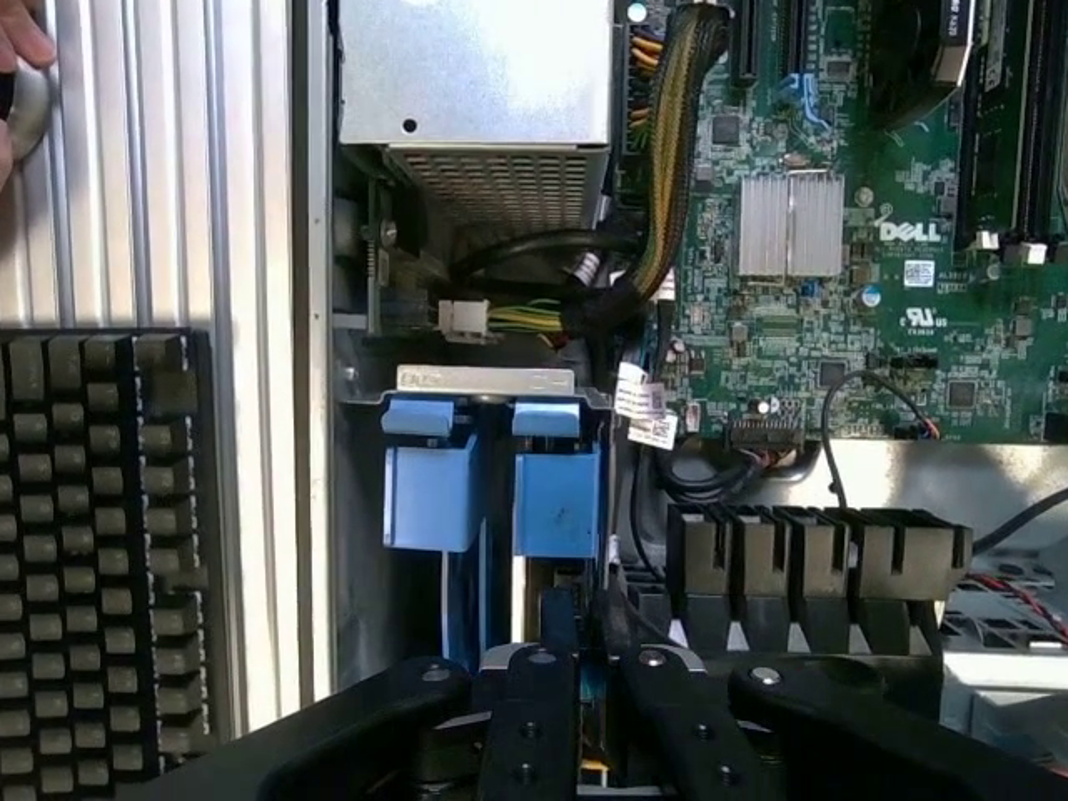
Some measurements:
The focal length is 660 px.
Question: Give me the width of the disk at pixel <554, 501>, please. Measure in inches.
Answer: 0.8 in

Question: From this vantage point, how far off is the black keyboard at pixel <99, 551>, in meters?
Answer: 0.303 m

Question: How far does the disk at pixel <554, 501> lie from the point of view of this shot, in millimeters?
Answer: 166 mm

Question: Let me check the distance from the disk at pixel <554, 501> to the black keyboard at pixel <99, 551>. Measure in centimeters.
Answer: 25.3 cm

